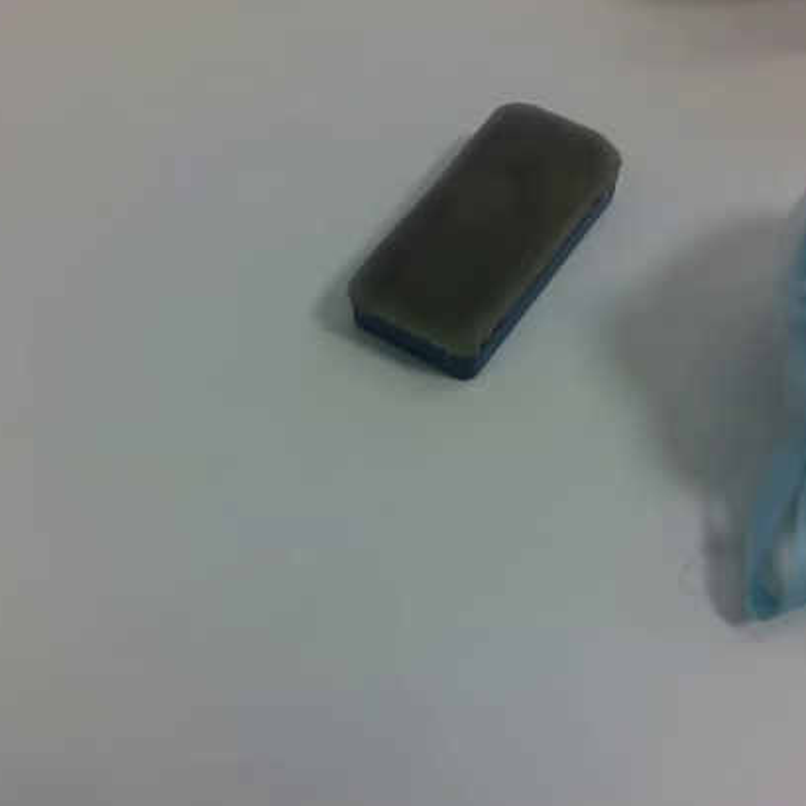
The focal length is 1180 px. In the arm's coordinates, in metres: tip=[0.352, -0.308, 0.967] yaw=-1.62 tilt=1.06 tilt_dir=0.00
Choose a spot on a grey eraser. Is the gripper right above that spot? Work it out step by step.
Grey eraser: pixel (484, 238)
Going straight down, the gripper lands: below the picture
Gap right in the picture ~ 0.022 m
Gap up in the picture ~ 0.203 m
Picture right, in the arm's axes = (cos(yaw), sin(yaw)) = (cos(-1.62), sin(-1.62)) = (-0.049, -0.999)
Picture up, in the arm's axes = (-sin(yaw), cos(yaw)) = (0.999, -0.049)
Move = gap right * picture right + gap up * picture up = 0.022 * (-0.049, -0.999) + 0.203 * (0.999, -0.049) = (0.202, -0.032) m
Goal = tip + move = (0.352, -0.308) + (0.202, -0.032) = (0.554, -0.340) m
Length of the move = sqrt(0.202**2 + (-0.032)**2) = 0.205 m
Lined up (within 0.02 m)? 0.205 >= 0.02, so no
